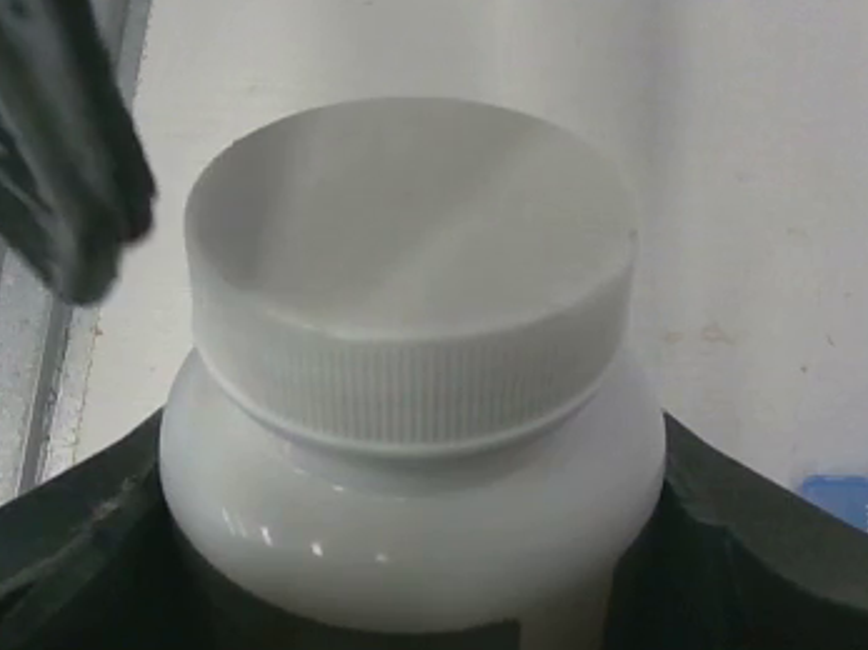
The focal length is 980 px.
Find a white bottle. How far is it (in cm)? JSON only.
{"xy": [413, 423], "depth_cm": 7.9}
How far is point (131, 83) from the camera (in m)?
0.353
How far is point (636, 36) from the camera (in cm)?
32.9
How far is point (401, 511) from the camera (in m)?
0.086
